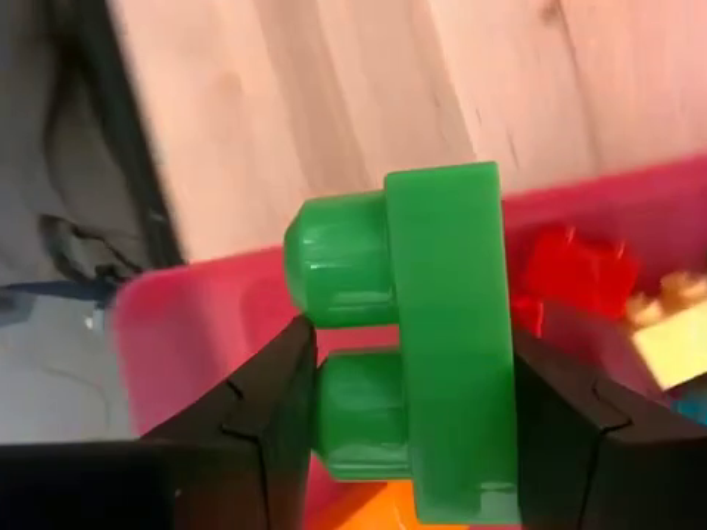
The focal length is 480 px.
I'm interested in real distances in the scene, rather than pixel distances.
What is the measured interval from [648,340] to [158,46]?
0.800 ft

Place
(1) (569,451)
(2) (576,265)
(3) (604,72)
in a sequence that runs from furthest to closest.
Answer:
(3) (604,72)
(2) (576,265)
(1) (569,451)

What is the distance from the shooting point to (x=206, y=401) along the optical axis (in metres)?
0.069

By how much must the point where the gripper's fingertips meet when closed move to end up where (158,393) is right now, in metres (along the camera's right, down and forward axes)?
(-0.085, 0.030, 0.070)

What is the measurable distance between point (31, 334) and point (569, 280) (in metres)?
1.199

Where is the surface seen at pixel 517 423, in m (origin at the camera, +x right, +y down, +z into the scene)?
(0.028, 0.027, 0.082)

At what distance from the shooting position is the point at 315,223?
0.311 feet

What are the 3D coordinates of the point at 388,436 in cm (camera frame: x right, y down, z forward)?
(0.6, 3.2, 8.8)

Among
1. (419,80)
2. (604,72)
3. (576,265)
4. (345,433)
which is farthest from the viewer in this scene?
(419,80)

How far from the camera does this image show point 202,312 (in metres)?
0.233

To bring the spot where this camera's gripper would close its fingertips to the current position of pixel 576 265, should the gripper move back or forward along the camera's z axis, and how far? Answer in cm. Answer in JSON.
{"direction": "forward", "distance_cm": 3.4}

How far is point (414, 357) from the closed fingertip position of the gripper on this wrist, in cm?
2.5

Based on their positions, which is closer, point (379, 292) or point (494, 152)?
point (379, 292)

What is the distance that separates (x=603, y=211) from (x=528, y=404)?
133 mm

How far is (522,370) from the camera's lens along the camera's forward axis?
0.080 m

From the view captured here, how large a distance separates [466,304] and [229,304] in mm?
171

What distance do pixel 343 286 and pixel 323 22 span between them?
0.161 metres

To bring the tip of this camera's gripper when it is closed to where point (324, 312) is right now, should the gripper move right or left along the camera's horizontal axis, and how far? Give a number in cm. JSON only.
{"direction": "left", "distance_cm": 1.8}

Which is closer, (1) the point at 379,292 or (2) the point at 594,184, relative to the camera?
(1) the point at 379,292

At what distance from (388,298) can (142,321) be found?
120mm

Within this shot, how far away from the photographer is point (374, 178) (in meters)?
0.209

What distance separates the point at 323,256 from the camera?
0.304ft

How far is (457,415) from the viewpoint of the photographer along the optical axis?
82 millimetres

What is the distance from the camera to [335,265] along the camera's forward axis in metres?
0.092

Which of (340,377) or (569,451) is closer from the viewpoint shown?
(569,451)

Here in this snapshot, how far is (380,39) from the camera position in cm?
20.2

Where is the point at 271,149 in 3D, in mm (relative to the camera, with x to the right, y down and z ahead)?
(-38, -54, 223)
